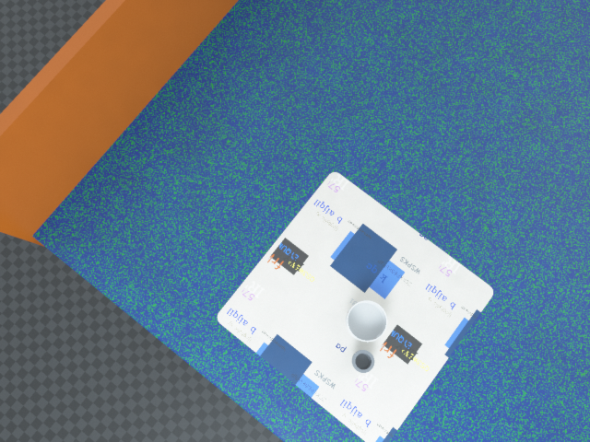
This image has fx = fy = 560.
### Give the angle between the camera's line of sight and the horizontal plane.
Roughly 79°.

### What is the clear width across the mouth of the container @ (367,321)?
Roughly 59 millimetres.

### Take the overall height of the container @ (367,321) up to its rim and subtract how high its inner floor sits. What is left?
Roughly 26 millimetres.

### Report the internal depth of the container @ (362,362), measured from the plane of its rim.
Roughly 21 millimetres.

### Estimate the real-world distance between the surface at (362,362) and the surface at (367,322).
Roughly 61 millimetres.

